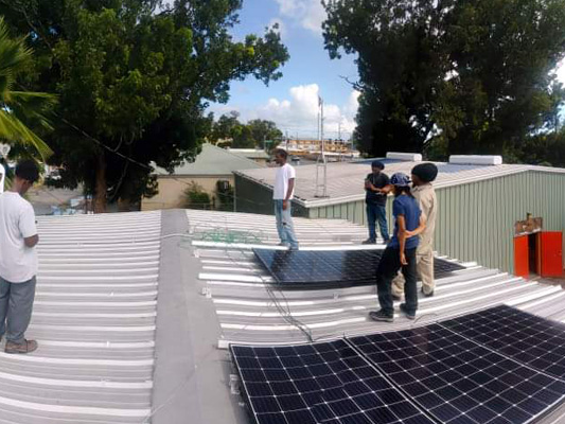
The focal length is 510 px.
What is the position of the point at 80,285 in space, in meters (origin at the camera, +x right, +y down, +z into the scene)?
(-2.17, 0.80, 5.59)

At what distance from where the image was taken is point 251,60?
2190 centimetres

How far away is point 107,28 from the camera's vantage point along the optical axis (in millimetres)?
17016

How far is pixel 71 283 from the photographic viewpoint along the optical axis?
568 cm

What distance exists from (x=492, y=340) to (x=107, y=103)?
50.3 feet

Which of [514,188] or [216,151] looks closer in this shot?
[514,188]

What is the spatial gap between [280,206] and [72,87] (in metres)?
12.8

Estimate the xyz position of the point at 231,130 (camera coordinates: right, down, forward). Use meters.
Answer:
(-2.49, -4.05, 25.51)

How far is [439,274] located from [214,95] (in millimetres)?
16929

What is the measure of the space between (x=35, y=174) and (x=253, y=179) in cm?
1380

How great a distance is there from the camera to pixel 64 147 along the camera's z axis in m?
19.2

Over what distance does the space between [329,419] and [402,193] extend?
2861 millimetres

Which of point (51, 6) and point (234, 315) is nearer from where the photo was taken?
point (234, 315)

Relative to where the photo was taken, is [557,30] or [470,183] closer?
[470,183]

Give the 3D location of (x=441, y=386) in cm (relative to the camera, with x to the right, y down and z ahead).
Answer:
(106, 116, 331)

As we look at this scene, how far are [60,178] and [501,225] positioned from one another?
19.8 m

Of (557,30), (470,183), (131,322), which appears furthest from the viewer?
(557,30)

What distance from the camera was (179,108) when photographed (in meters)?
20.0

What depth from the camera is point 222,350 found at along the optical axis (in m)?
3.82

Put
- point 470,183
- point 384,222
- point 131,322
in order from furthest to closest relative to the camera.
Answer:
point 470,183 > point 384,222 > point 131,322

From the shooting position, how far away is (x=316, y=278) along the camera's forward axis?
18.7 feet

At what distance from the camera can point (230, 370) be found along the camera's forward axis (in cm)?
349

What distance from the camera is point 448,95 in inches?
1107
